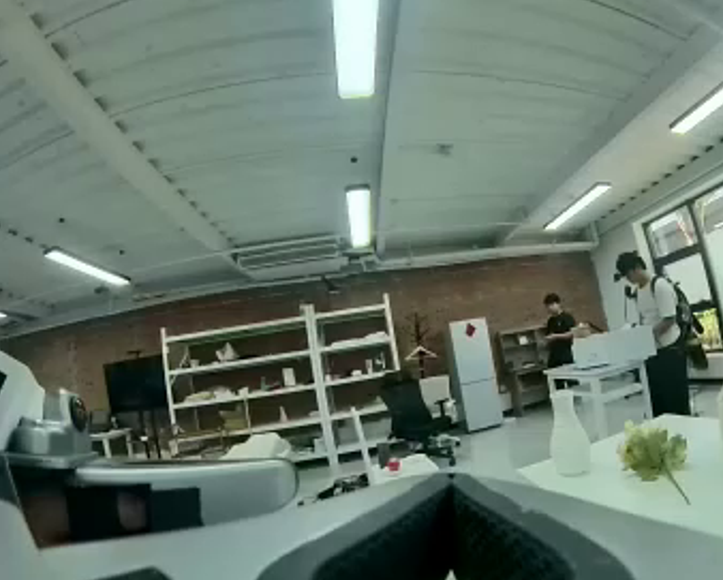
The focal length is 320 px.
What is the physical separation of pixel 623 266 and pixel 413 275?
2.97 meters

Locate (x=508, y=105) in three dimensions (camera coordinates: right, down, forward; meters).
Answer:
(1.022, -1.426, 2.114)

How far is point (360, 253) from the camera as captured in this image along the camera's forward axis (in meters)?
4.33

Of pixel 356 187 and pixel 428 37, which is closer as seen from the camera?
pixel 428 37

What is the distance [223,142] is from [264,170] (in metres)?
0.47

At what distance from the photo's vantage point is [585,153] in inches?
96.10

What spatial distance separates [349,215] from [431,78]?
136.6cm

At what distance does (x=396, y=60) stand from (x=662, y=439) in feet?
6.39

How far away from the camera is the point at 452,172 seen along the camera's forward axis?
3.03 metres

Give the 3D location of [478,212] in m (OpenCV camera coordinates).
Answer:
(1.464, -1.026, 3.954)

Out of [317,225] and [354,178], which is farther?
[317,225]

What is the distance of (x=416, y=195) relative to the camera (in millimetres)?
3474

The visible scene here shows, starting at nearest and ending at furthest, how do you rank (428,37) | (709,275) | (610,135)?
(428,37) → (610,135) → (709,275)

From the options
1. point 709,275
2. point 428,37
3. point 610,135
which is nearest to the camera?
point 428,37

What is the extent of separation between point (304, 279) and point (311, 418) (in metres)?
1.92

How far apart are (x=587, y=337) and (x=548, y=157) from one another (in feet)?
6.19

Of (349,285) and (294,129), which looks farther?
(349,285)

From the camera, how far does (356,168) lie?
287.3cm

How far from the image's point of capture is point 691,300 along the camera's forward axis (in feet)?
9.48

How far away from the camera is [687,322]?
1.64 metres

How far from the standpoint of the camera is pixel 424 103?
213.7 cm

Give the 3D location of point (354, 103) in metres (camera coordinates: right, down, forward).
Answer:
(-0.098, -1.263, 2.115)

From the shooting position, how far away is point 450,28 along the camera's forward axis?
1532 millimetres
